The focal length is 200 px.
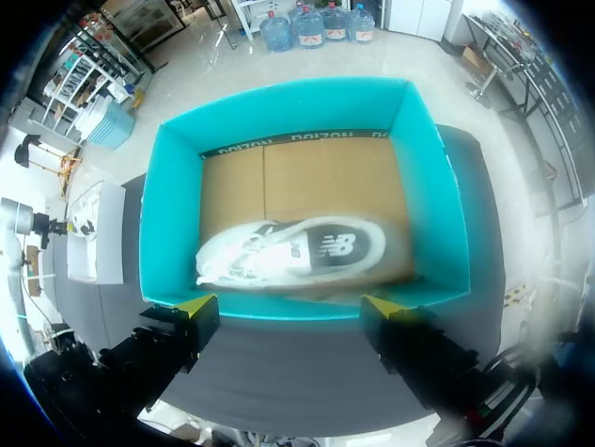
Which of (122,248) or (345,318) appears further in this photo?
(122,248)

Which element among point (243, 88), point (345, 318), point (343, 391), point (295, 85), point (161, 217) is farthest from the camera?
point (243, 88)

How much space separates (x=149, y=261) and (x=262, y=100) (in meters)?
0.282

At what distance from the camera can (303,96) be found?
0.800 ft

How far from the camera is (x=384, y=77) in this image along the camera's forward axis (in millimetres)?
200

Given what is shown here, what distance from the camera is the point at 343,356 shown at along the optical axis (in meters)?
0.291

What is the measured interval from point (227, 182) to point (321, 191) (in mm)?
182

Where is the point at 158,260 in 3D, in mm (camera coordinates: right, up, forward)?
(-206, -54, 239)

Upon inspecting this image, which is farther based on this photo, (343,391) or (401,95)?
(343,391)

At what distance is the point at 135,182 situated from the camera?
43.6 centimetres

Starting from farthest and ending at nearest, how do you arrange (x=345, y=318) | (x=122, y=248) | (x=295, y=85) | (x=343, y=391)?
(x=122, y=248), (x=343, y=391), (x=295, y=85), (x=345, y=318)

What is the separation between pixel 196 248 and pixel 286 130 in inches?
10.87

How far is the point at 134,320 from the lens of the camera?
1.198 feet

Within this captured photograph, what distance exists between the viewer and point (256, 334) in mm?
320

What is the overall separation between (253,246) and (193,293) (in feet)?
0.494

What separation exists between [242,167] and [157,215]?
187mm

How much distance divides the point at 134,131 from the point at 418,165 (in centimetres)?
281.6

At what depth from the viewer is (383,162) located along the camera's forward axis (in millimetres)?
329

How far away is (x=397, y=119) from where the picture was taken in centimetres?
27.8

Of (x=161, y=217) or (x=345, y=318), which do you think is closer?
(x=345, y=318)

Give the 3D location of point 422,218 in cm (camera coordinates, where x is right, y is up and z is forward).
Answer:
(19.0, 0.8, 25.9)

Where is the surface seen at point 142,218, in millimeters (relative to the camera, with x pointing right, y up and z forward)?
(-215, 7, 215)

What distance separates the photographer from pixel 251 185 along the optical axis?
0.359 metres
